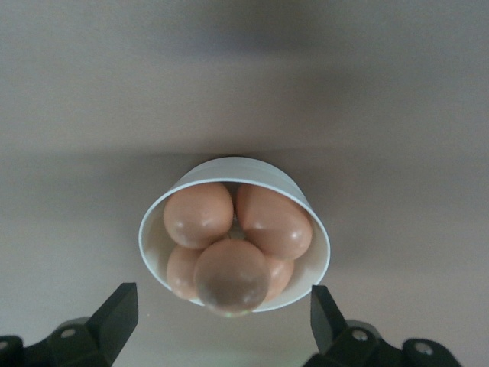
Is the breadth of the orange-brown egg near [231, 274] smaller than 9 centimeters?
[A] Yes
[B] No
A
Camera-to-white bowl range?
[A] 93.5 centimeters
[B] 17.7 centimeters
[C] 53.7 centimeters
[D] 30.8 centimeters
B
